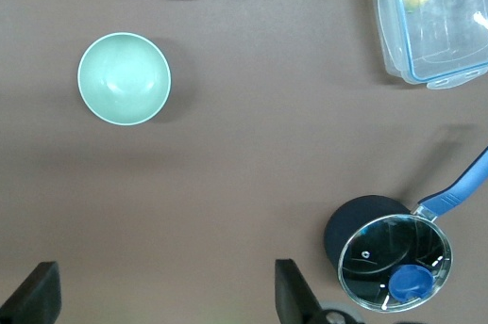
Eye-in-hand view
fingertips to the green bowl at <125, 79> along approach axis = 42.0cm
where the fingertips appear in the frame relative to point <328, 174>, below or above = Below
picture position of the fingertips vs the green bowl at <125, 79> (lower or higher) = Lower
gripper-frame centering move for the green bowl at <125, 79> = Left 9.1cm and up 9.4cm
